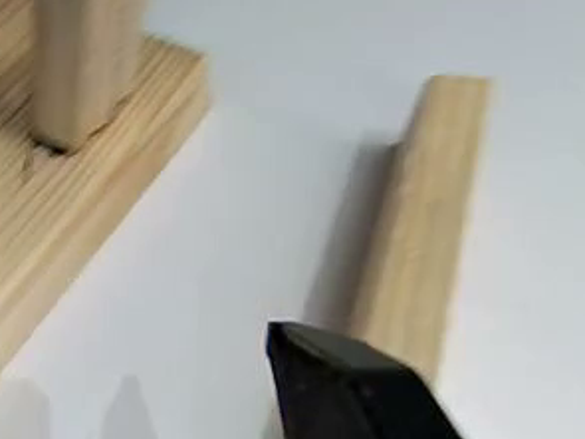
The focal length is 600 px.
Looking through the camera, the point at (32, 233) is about 162 millimetres away.
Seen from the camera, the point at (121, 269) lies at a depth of 190 millimetres.
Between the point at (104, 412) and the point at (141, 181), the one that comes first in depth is the point at (104, 412).
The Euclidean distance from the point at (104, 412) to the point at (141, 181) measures 81 millimetres.
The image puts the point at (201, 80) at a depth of 220 millimetres.
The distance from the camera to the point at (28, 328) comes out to 167 millimetres.
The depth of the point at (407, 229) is 183 millimetres.
